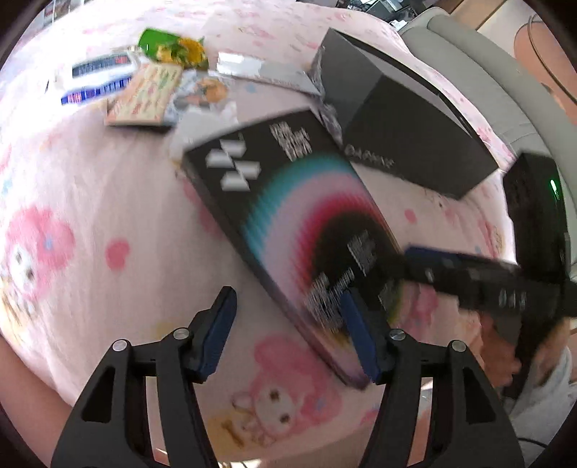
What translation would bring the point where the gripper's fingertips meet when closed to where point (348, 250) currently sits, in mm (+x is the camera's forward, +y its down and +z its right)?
(2, -25, 38)

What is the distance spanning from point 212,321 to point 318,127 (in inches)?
5.44

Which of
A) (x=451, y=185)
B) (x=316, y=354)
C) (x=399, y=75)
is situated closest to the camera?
(x=316, y=354)

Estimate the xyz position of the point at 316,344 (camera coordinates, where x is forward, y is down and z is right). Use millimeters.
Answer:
(117, 65, 17)

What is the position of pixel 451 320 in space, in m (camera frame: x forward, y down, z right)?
(0.188, 0.100, 0.188)

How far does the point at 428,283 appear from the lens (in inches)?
4.23

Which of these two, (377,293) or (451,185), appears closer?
(377,293)

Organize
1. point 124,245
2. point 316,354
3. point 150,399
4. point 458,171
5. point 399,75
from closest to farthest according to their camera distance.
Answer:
point 150,399 < point 124,245 < point 316,354 < point 458,171 < point 399,75

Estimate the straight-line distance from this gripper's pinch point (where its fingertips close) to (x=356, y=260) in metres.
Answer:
0.047

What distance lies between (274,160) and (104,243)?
0.364 feet

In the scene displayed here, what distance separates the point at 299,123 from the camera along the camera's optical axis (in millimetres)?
135

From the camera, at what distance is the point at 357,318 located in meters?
0.091

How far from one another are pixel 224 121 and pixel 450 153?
0.280 meters

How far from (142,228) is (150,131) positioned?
0.292ft

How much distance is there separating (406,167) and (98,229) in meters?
0.323

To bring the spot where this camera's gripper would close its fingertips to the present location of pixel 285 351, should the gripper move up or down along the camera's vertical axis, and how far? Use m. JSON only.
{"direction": "down", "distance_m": 0.035}

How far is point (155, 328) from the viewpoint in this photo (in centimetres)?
9.2

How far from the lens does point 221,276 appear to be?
121 mm

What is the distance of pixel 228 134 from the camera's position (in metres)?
0.108

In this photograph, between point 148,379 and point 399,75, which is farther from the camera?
point 399,75

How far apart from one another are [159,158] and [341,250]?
0.462 ft

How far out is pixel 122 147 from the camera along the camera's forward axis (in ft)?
0.407

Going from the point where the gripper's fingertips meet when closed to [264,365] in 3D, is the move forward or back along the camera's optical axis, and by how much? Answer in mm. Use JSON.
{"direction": "back", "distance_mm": 21}

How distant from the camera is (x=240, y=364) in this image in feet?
0.343

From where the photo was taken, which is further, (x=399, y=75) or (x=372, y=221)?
(x=399, y=75)

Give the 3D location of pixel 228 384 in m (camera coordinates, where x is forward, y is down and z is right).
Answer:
(0.096, 0.081, -0.032)

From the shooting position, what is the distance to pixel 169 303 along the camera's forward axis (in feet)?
0.331
